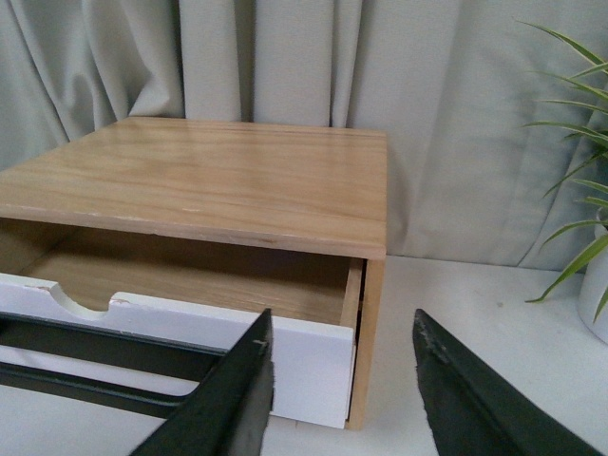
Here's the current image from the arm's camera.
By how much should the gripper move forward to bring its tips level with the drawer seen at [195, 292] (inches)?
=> 7.3 inches.
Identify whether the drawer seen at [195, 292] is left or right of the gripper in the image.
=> Left.
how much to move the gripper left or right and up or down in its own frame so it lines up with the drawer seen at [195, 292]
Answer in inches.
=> Left: 4.1 inches, then down: 5.6 inches.
